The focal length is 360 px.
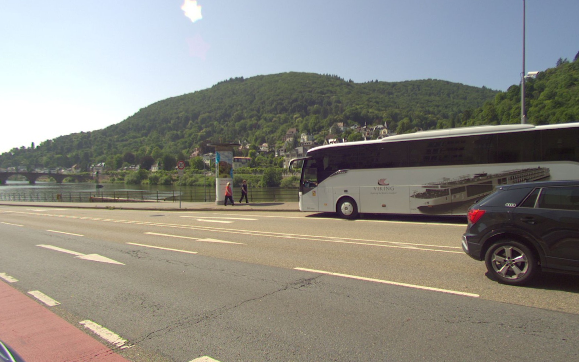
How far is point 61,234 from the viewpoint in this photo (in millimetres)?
13178

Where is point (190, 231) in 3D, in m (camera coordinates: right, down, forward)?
(-3.51, 1.75, 13.02)

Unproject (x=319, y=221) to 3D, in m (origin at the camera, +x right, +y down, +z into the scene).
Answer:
(1.38, 1.79, 16.49)

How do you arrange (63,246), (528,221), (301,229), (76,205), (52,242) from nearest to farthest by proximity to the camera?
1. (528,221)
2. (63,246)
3. (52,242)
4. (301,229)
5. (76,205)

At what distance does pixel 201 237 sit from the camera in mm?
11392

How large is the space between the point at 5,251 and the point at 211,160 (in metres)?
22.6

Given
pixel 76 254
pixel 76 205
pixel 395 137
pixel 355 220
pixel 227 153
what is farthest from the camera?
pixel 76 205

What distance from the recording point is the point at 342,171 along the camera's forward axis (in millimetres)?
16806

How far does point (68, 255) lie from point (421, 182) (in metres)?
12.2

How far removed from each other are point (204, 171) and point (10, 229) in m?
16.3

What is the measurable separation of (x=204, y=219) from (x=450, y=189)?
463 inches

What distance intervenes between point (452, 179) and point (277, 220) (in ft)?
26.0

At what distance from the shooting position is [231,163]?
26276 millimetres

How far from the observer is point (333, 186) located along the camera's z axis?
16996 millimetres

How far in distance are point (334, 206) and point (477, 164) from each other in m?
6.35

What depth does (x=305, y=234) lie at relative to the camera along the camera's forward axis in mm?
11836

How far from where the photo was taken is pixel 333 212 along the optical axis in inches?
670

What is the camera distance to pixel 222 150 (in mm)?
25769

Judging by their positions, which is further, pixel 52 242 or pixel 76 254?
pixel 52 242

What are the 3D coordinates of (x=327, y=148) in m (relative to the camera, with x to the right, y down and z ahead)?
(1.80, -1.48, 17.23)

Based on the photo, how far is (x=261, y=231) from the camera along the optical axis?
12.7 metres

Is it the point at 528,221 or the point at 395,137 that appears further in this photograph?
the point at 395,137

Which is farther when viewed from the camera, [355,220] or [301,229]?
[355,220]
